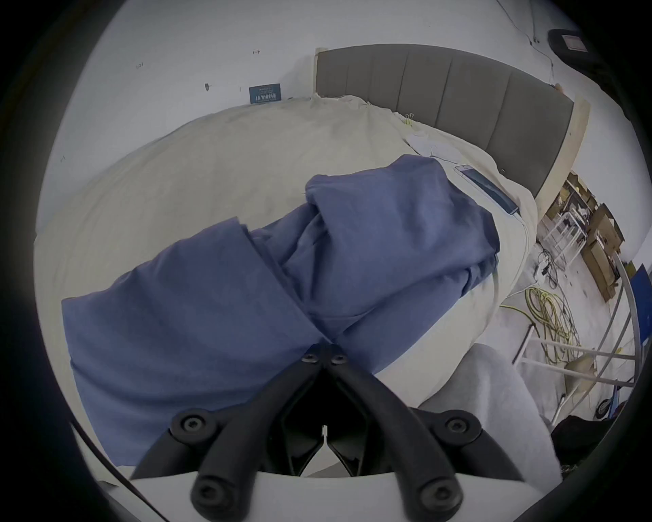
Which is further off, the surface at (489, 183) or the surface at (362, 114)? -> The surface at (362, 114)
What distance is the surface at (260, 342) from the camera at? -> ~10.3 centimeters
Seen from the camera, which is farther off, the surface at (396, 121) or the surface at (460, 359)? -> The surface at (396, 121)
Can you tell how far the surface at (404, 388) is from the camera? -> ~10.3 centimeters
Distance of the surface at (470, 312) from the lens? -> ~13.4 centimeters
